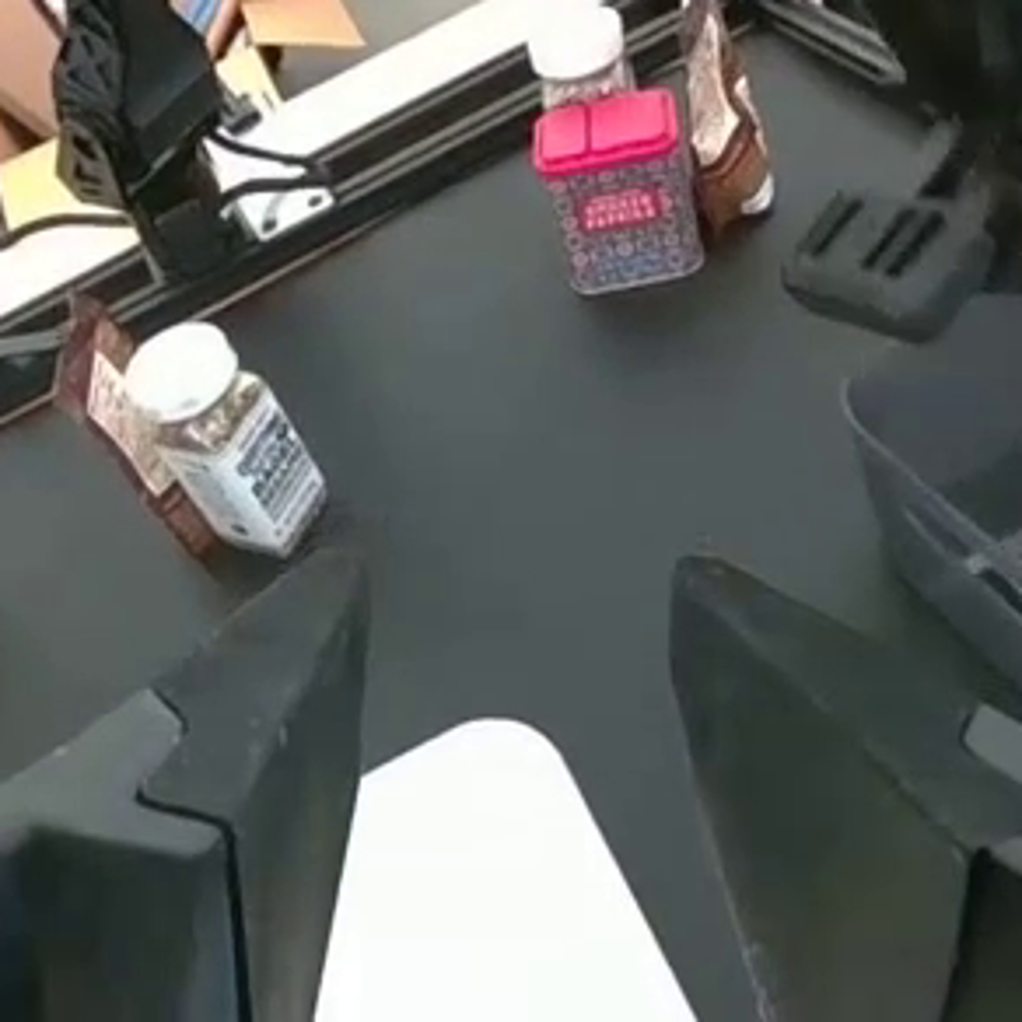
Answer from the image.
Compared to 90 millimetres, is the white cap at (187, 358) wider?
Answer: no
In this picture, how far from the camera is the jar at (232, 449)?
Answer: 46.6 centimetres
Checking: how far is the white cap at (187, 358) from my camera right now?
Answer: 46.1 centimetres
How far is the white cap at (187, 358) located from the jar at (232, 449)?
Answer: 4.1 centimetres
